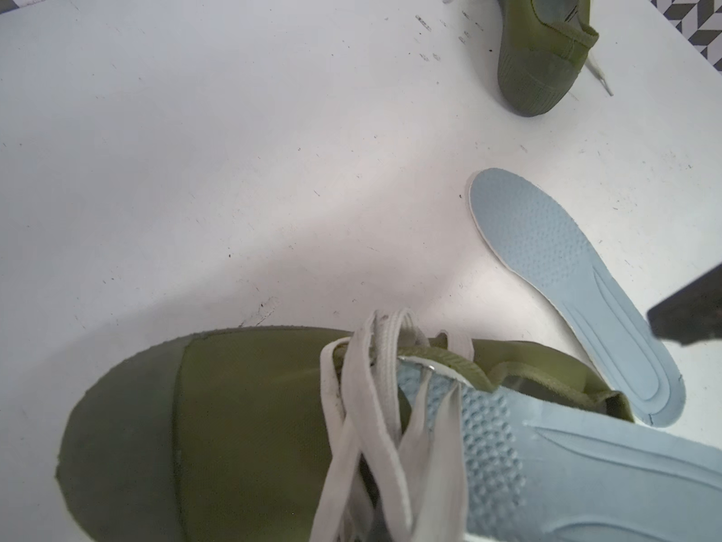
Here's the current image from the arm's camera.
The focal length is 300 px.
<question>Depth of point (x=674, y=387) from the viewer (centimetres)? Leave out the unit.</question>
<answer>21.1</answer>
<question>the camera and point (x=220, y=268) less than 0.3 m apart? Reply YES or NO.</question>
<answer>YES</answer>
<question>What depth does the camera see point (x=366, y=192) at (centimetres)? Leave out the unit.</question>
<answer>24.3</answer>
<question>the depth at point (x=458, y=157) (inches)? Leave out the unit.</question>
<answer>10.3</answer>
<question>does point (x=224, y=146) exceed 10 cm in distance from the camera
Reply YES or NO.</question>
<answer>YES</answer>
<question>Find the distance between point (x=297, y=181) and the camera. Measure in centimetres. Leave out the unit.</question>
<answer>23.9</answer>
